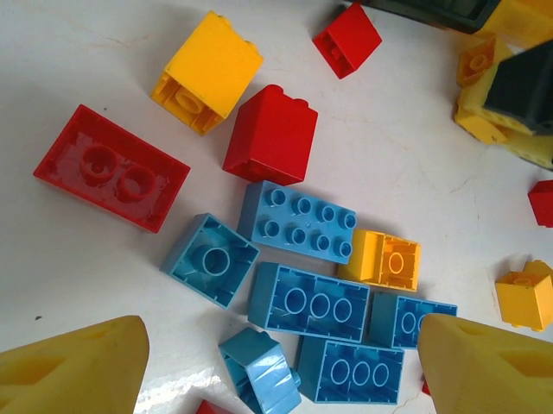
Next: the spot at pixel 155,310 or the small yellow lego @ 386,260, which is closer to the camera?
spot at pixel 155,310

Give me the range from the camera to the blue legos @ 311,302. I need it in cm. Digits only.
17.5

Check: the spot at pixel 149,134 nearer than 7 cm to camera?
no

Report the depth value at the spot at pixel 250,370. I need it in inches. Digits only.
5.8

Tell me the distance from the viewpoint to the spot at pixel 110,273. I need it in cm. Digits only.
14.8

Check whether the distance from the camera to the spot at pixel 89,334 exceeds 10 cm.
no

